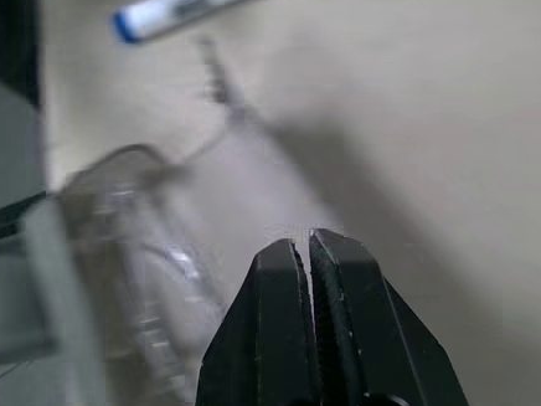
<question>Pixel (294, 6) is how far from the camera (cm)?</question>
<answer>roughly 20 centimeters</answer>
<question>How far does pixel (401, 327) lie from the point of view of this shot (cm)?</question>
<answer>roughly 7 centimeters</answer>
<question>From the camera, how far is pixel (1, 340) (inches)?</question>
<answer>roughly 14 inches</answer>
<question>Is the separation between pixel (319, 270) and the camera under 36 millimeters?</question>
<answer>no</answer>
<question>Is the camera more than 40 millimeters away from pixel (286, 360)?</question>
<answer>yes</answer>
